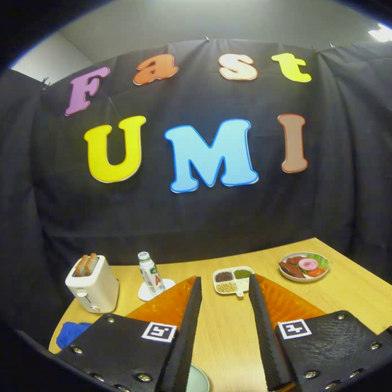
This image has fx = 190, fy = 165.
Which is closer to where the photo was taken from, the wooden table at (357,300) or the point at (339,261)?
[1] the wooden table at (357,300)
[2] the point at (339,261)
Answer: [1] the wooden table at (357,300)
Determine the additional camera distance of the point at (312,160) over the white coaster at (145,293).
[1] 0.125 meters
[2] 0.235 meters
Answer: [2] 0.235 meters
In this picture, how far from the camera is the point at (232,340)?
[1] 0.309 meters
[2] 0.175 meters
[3] 0.546 meters
Answer: [1] 0.309 meters
How far into the scene is the point at (200,250), counting from the camera?
[1] 1.290 meters
[2] 0.778 meters
Answer: [2] 0.778 meters
What's the depth of the point at (361,276) in this frame?
[1] 0.405 meters
[2] 0.806 meters
Answer: [1] 0.405 meters
distance camera the point at (232,145)
[1] 2.278 meters
[2] 0.734 meters
[3] 1.293 meters
Answer: [2] 0.734 meters
From this vantage point, how far off is the point at (202,93)?
[1] 0.340 meters
[2] 0.702 meters
[3] 1.450 meters
[4] 0.164 meters
Answer: [2] 0.702 meters
